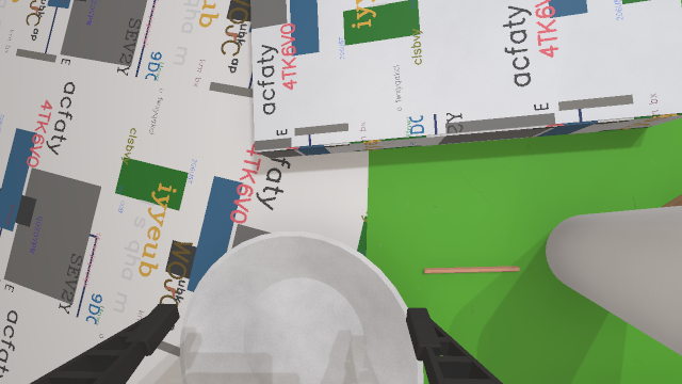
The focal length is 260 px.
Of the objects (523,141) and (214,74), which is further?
(214,74)

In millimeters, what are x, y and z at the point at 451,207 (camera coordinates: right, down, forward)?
(71, 10, 165)

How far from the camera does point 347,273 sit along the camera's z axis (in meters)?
0.160

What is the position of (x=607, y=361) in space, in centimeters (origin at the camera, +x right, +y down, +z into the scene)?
(15.2, 9.6, 14.7)

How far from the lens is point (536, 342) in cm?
15.3

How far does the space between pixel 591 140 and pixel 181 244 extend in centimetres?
28.3

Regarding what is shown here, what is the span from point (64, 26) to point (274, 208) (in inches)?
9.91

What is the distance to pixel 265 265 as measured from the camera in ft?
0.558

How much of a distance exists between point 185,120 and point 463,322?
0.243 meters

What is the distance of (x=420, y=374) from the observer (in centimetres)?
14.1

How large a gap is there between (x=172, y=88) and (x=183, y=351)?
0.627ft

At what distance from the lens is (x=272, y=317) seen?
0.176 m

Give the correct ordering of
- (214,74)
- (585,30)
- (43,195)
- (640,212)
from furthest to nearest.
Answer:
(43,195) → (214,74) → (585,30) → (640,212)

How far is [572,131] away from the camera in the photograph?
150 millimetres

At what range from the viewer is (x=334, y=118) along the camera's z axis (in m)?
0.156

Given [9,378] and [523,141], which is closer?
[523,141]

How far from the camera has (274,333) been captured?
0.175 metres

